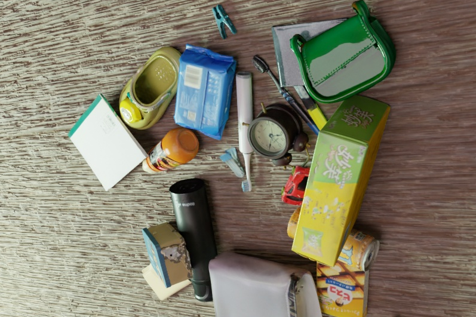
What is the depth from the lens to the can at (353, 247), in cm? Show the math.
Edges: (287, 229), (373, 261)
True size across the view ≈ 15.2 cm
Apparent size = √((373 − 287)² + (261 − 229)²) = 92 px
Focal length ≈ 550 px
Depth = focal length × true size / apparent size = 550 × 15.2 / 92 = 90.9 cm
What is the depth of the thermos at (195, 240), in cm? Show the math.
Edges: (186, 179), (210, 301)
True size across the view ≈ 24.2 cm
Apparent size = √((210 − 186)² + (301 − 179)²) = 124 px
Depth = focal length × true size / apparent size = 550 × 24.2 / 124 = 107.3 cm
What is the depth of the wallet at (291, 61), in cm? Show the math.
Edges: (344, 19), (281, 85)
True size across the view ≈ 13.8 cm
Apparent size = √((344 − 281)² + (85 − 19)²) = 91 px
Depth = focal length × true size / apparent size = 550 × 13.8 / 91 = 83.4 cm
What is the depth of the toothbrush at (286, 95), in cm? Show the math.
Edges: (253, 55), (317, 134)
True size across the view ≈ 16.4 cm
Apparent size = √((317 − 253)² + (134 − 55)²) = 102 px
Depth = focal length × true size / apparent size = 550 × 16.4 / 102 = 88.4 cm
